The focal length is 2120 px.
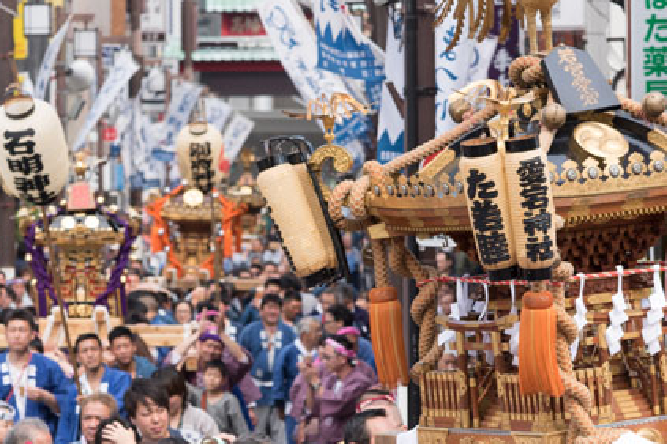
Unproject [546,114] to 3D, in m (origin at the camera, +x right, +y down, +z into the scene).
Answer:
(0.89, -0.45, 8.97)

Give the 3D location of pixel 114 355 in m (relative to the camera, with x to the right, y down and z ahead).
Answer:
(-1.63, 0.99, 15.69)

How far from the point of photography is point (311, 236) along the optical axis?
9.58 m

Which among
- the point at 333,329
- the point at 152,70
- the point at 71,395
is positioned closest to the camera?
the point at 71,395

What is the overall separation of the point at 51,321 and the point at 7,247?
1288 cm

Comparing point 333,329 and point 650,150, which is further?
point 333,329

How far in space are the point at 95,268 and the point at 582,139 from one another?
1484 cm

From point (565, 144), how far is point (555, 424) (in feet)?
3.91

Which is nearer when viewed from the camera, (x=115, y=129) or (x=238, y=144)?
(x=238, y=144)

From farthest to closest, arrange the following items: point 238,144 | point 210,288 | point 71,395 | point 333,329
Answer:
point 238,144, point 210,288, point 333,329, point 71,395

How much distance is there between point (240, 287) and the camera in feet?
116

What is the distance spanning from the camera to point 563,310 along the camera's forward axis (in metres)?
8.70

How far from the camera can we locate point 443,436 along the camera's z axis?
922cm

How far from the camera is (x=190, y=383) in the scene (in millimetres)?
20532

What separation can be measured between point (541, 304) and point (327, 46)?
703 centimetres

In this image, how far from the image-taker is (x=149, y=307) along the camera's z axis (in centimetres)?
2293

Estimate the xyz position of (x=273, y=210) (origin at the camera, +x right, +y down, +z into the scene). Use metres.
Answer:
(-0.27, -0.05, 9.68)

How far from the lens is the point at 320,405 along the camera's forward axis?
14971mm

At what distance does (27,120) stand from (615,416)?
10.5 metres

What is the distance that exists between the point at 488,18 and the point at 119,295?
559 inches

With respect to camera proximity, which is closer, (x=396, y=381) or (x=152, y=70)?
(x=396, y=381)

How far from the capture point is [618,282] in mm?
9026

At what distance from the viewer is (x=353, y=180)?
9.76 m
